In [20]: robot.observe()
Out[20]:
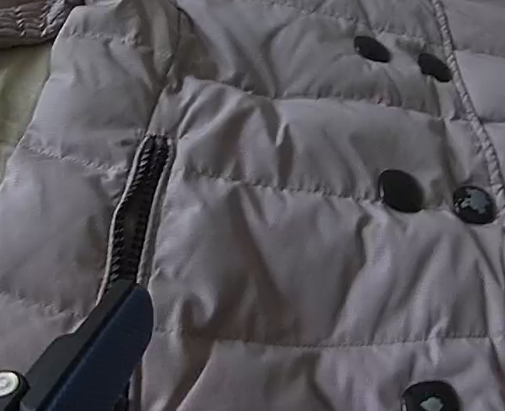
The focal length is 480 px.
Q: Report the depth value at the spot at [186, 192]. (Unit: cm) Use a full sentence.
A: Seen from the camera, the spot at [186, 192] lies at a depth of 21.5cm.
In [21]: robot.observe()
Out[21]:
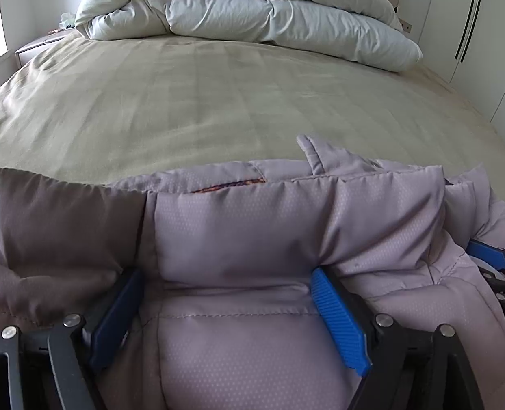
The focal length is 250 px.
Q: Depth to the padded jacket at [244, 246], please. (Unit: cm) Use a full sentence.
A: The padded jacket at [244, 246] is at a depth of 10.3cm.
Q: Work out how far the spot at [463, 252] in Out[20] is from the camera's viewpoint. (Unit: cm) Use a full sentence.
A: The camera sees the spot at [463, 252] in Out[20] at a depth of 21.5cm.
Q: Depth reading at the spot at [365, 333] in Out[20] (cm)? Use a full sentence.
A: Relative to the camera, the spot at [365, 333] in Out[20] sits at a depth of 19.8cm.
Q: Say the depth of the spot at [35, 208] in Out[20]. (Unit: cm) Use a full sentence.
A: The depth of the spot at [35, 208] in Out[20] is 20.2cm.
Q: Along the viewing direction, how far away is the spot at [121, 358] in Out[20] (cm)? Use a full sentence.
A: Relative to the camera, the spot at [121, 358] in Out[20] sits at a depth of 10.1cm.
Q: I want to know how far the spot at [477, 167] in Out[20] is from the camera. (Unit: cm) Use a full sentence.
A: The range from the camera to the spot at [477, 167] in Out[20] is 25.5cm.
